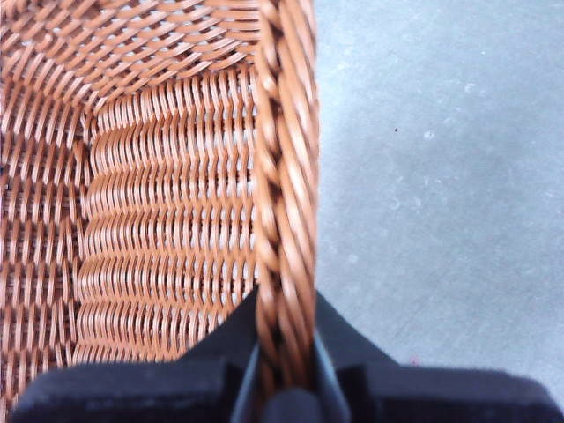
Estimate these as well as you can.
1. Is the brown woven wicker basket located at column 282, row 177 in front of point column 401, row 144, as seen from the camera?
Yes
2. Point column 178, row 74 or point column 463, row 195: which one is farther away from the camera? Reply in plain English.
That's point column 463, row 195.
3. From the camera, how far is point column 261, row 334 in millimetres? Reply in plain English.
About 90 millimeters from the camera.
